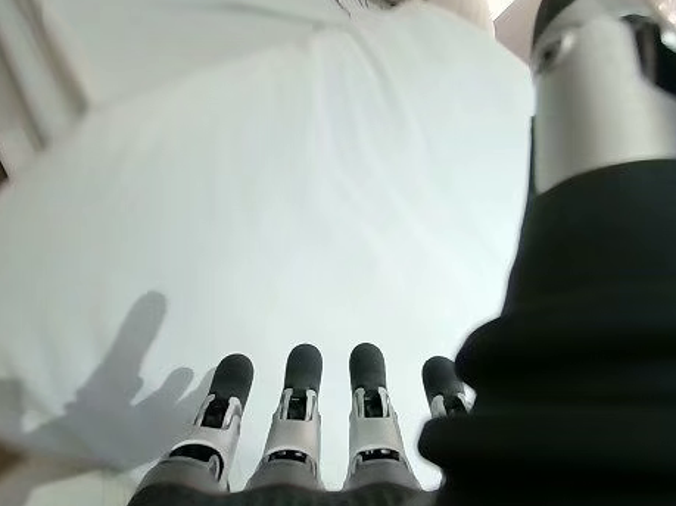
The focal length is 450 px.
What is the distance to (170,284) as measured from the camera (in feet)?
0.947

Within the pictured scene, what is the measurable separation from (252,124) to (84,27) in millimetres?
205

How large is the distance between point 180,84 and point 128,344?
22.8 centimetres

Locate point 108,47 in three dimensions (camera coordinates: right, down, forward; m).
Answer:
(-0.221, -0.197, 0.435)

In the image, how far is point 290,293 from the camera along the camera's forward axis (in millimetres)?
313

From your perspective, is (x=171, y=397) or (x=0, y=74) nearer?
(x=171, y=397)

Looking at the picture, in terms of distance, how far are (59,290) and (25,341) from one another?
3.4cm

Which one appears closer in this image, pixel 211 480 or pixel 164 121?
pixel 211 480

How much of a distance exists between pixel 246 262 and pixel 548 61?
26.1 cm

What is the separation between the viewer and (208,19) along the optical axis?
0.557 metres

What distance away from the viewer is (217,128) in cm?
36.7

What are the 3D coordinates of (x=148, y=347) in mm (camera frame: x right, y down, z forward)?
(-114, 58, 271)

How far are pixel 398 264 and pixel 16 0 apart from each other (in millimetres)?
450

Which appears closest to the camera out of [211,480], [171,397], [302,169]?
[211,480]

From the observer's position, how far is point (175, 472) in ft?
0.316

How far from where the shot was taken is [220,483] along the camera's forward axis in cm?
10.4

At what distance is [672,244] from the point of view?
51 mm

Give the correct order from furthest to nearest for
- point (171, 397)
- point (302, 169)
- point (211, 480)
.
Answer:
1. point (302, 169)
2. point (171, 397)
3. point (211, 480)

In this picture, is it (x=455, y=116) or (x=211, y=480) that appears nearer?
(x=211, y=480)

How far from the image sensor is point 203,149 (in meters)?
0.351

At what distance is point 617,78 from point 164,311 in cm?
27.0

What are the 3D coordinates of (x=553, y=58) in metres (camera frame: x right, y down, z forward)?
(0.034, -0.031, 0.072)

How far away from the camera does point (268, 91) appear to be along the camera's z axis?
0.416m
